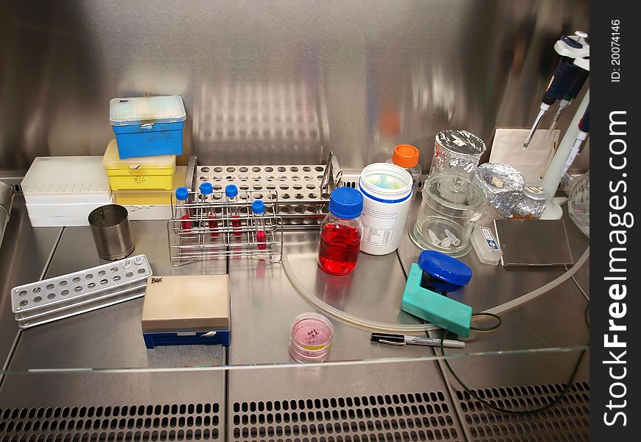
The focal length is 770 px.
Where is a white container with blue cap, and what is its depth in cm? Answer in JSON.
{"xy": [384, 206], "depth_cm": 120.6}
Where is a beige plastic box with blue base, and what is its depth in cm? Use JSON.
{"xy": [186, 311], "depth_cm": 106.5}
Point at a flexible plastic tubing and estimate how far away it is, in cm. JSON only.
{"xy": [418, 328], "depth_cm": 114.5}
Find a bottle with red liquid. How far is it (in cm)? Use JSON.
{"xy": [341, 232], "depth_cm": 123.0}
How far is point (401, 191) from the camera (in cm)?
120.0
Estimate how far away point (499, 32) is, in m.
1.32
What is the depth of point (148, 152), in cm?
126.6
